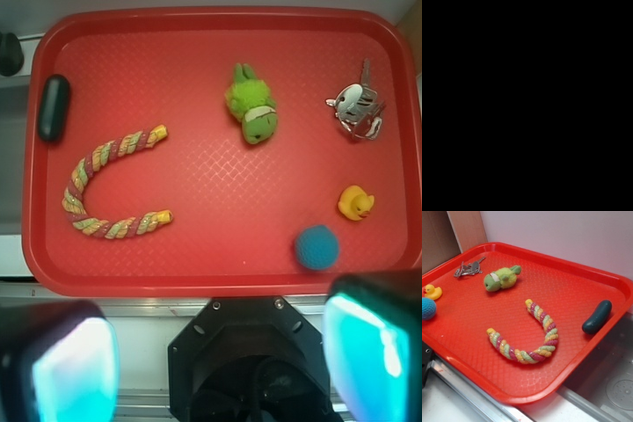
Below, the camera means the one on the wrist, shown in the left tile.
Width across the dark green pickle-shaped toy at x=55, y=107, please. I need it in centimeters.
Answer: 2.7 cm.
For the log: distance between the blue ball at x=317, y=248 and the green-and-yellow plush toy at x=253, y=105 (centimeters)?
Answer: 14.8 cm.
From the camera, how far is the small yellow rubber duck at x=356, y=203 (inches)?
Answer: 11.0 in.
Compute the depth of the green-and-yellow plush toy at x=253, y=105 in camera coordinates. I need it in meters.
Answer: 0.273 m.
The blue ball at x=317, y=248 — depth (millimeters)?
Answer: 270 mm.
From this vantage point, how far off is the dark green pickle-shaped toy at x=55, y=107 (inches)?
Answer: 11.1 in.
